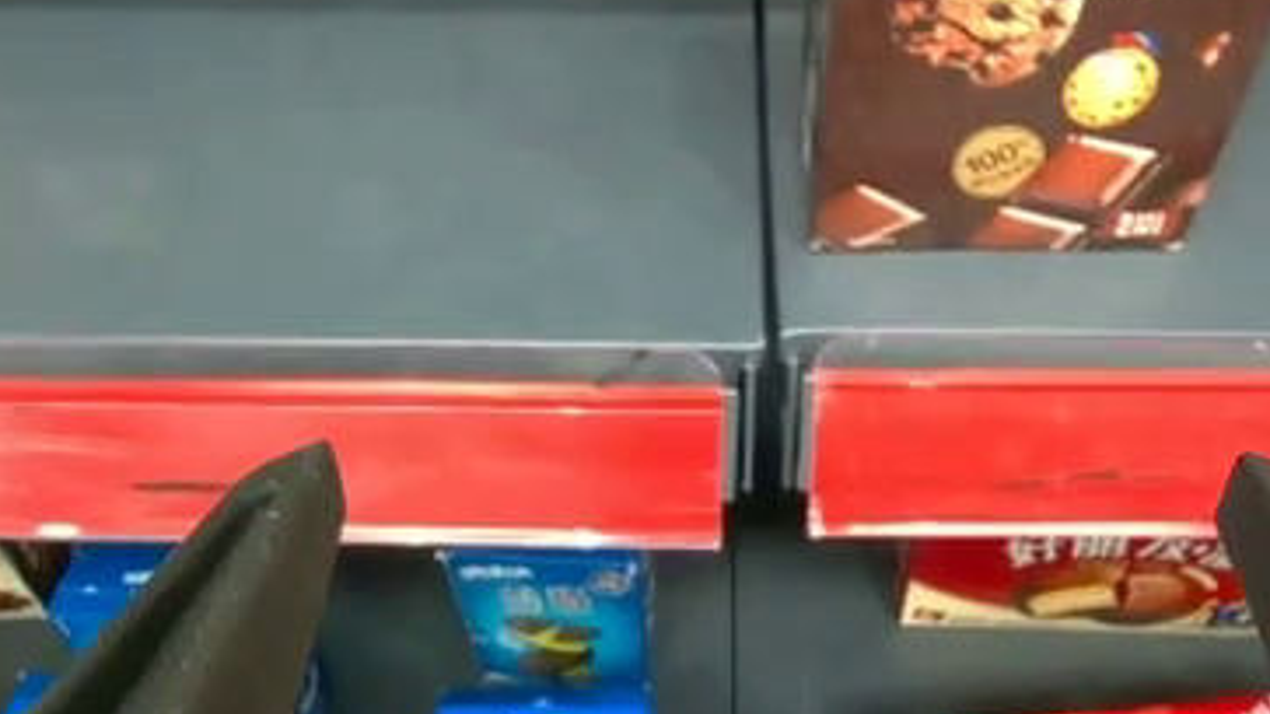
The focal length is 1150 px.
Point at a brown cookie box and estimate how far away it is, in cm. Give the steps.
Pixel: (988, 148)
Edge pixels: (809, 71), (1250, 71)
Apparent size = 1250 - 809 = 441 px
True size ~ 8.9 cm
Depth = focal length * true size / apparent size = 1150 * 8.9 / 441 = 23.2 cm
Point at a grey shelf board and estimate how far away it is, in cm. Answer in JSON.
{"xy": [858, 684], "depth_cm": 63.1}
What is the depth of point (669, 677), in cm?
63.6
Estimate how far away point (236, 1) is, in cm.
34.1
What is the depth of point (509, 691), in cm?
50.1
